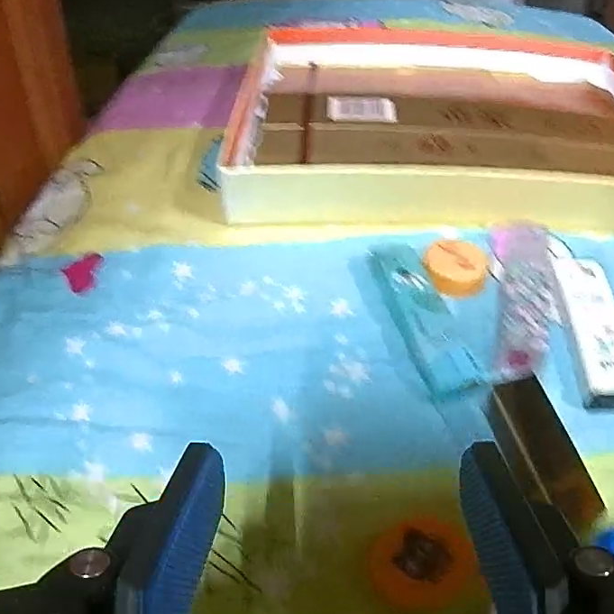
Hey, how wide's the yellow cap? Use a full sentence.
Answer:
The breadth of the yellow cap is about 2.8 cm.
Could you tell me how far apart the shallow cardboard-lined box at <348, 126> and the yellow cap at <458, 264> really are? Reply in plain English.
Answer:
Straight-line distance, the shallow cardboard-lined box at <348, 126> to the yellow cap at <458, 264>: 13.9 cm.
